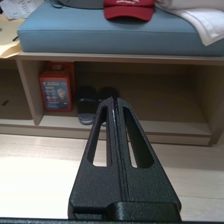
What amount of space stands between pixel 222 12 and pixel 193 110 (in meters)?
0.462

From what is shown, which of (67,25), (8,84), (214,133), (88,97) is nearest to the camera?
(67,25)

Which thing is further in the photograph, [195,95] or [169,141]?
[195,95]

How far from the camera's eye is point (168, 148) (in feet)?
3.148

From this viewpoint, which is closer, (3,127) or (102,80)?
(3,127)

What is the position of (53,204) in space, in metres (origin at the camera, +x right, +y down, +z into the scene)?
(-0.218, 0.344, 0.741)

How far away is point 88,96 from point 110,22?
17.12 inches

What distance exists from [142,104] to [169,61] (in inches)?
15.40

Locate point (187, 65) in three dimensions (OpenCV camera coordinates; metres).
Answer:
(0.440, -0.276, 1.248)

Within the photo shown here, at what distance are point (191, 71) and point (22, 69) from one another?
2.989 feet

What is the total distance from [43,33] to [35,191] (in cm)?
58.6

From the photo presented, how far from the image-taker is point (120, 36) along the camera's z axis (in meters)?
0.684

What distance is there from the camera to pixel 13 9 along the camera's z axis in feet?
3.242

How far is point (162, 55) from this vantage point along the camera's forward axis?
0.720 metres

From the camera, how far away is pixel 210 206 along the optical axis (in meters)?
0.774

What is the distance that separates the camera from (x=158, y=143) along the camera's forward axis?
0.978 m

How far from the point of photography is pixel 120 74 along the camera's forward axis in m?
1.278

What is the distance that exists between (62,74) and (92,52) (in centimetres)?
25.6

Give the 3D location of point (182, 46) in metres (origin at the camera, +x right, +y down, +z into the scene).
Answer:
(0.233, -0.217, 0.700)

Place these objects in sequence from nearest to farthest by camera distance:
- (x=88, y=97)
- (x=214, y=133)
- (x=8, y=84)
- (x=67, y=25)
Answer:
(x=67, y=25)
(x=214, y=133)
(x=88, y=97)
(x=8, y=84)

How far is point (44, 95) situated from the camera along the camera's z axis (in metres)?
0.949

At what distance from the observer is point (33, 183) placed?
79.7cm

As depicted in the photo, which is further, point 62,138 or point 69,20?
point 62,138
